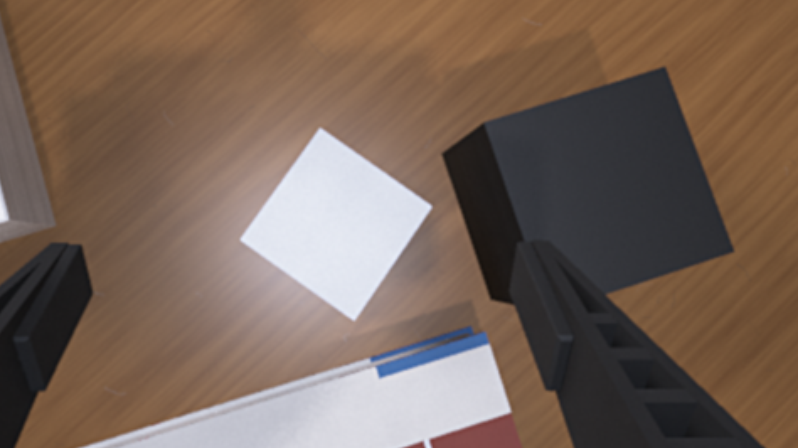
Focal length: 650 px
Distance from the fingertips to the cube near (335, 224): 5.9 centimeters.
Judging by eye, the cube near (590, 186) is 15.7 centimeters from the camera.
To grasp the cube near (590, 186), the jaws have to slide right.
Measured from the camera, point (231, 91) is 20.6 centimeters away.
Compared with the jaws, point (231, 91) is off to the left.
